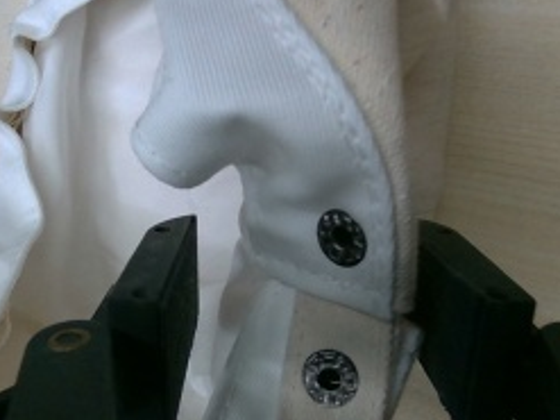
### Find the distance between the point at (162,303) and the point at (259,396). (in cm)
Approximately 2.0 centimeters.

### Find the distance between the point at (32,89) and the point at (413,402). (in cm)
Approximately 17.8 centimeters.

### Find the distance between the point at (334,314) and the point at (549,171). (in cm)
Approximately 10.1 centimeters.

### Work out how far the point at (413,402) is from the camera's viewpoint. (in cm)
Approximately 15.9 centimeters.

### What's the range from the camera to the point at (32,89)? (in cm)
Approximately 18.6 centimeters.

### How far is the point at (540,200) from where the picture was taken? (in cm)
Approximately 14.3 centimeters.

